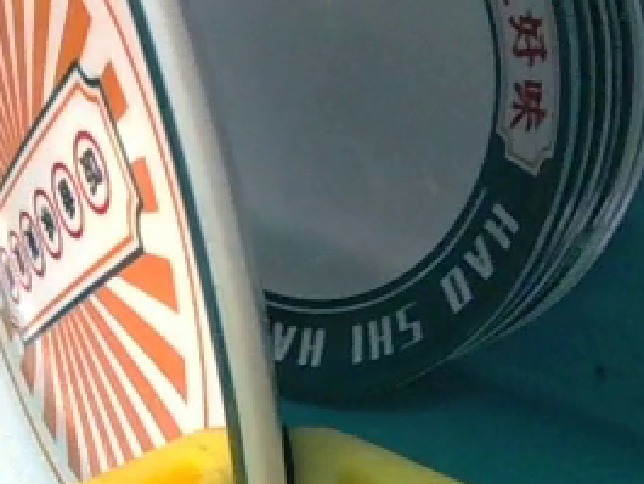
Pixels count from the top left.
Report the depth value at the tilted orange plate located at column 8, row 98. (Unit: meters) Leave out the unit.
0.154
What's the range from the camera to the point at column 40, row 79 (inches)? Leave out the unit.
5.6
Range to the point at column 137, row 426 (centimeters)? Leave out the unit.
14.6
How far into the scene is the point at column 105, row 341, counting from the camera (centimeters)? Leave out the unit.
14.9
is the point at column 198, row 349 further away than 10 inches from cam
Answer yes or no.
No
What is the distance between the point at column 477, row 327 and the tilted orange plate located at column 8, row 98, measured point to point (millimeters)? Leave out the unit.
129
